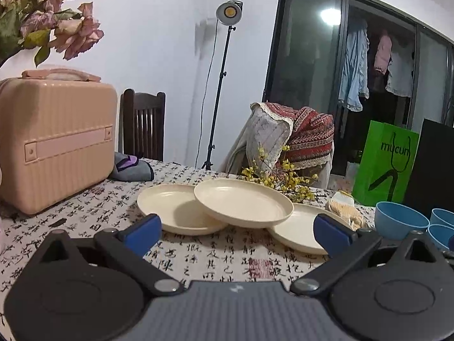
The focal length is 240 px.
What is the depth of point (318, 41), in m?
2.009
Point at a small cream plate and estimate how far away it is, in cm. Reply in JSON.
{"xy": [301, 227], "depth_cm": 49.2}
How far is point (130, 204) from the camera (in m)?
0.460
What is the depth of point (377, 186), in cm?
68.0
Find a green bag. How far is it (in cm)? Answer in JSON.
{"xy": [392, 146], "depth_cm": 64.7}
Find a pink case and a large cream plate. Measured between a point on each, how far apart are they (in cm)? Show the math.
Pink case: pixel (56, 130), depth ≈ 33.3 cm
Large cream plate: pixel (246, 204), depth ≈ 49.8 cm
Gap in the image plane ≈ 37.0 cm
Depth gap = 49.8 - 33.3 = 16.5 cm
Total distance = √(gap in the image plane² + depth gap²) = √(37.0² + 16.5²) = 40.5 cm
